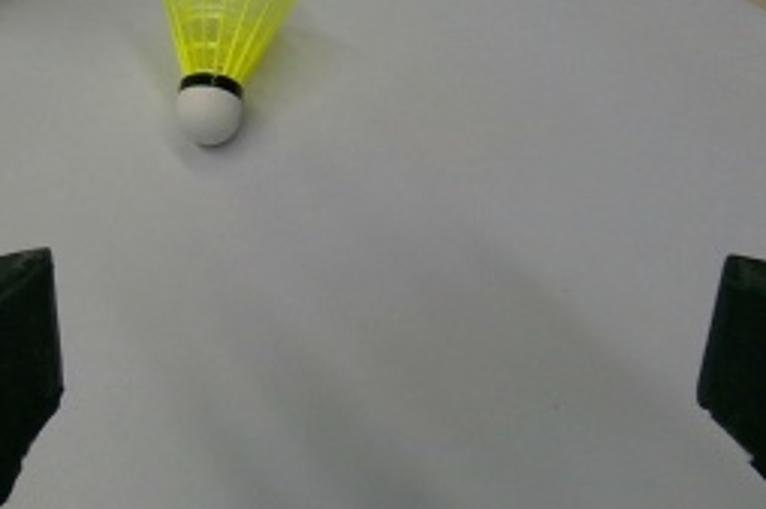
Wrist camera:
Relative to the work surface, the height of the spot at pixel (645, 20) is 0 millimeters.
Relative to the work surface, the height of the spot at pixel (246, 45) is 29 millimeters.
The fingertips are 117 millimeters off the work surface.
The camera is 215 millimeters above the work surface.
